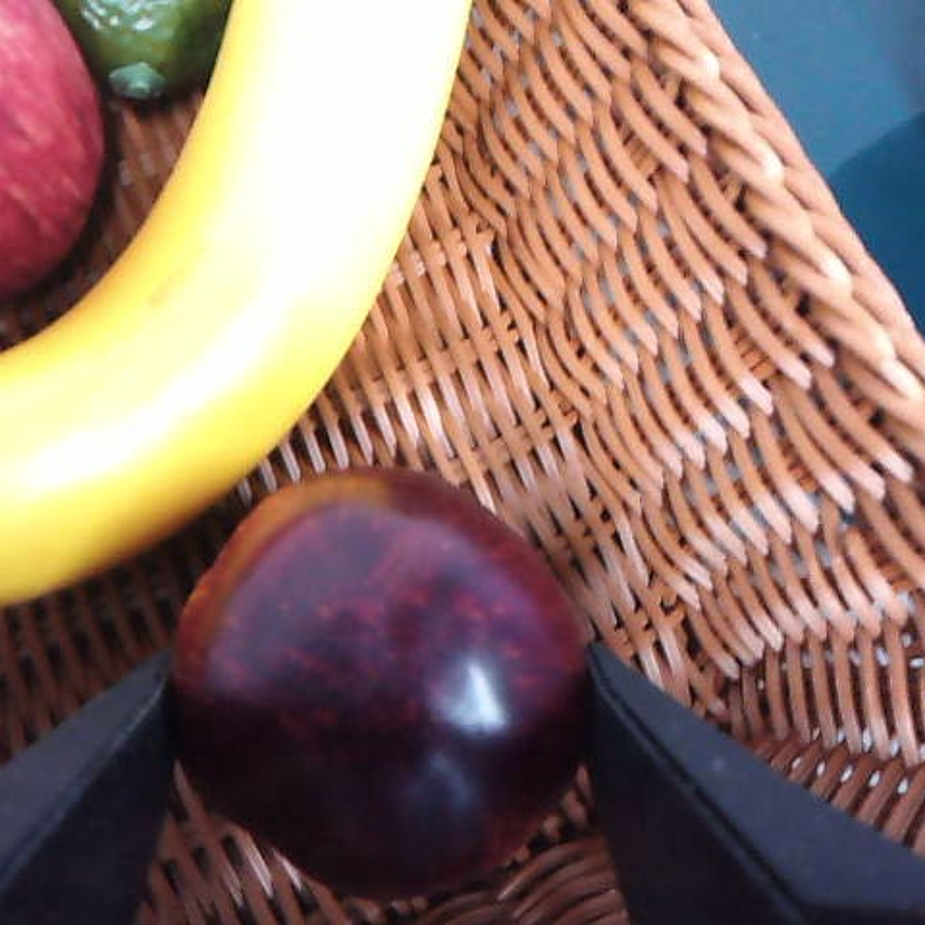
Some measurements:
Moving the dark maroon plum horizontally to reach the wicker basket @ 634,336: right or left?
right
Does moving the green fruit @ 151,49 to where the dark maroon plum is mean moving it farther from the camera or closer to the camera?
closer
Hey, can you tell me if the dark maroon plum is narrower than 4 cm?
no
